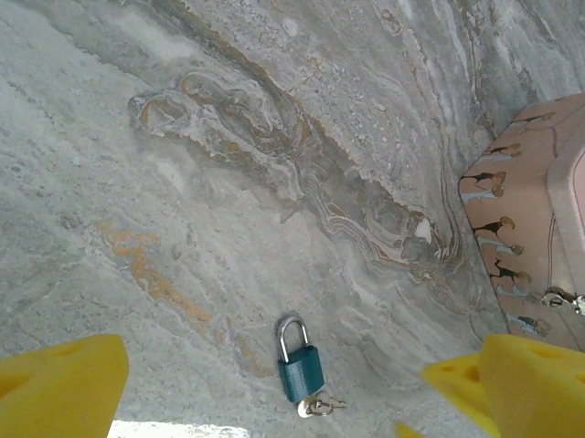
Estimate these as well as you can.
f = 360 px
What is the depth gap between the gripper fingertips and the padlock located at column 299, row 364, along the approach direction only? Use cm. Round it. Write numbers in words. -> eight centimetres
Tell me whether the hand should shift up or down, as the wrist camera sees it, to point at the padlock located at column 299, row 364. -> down
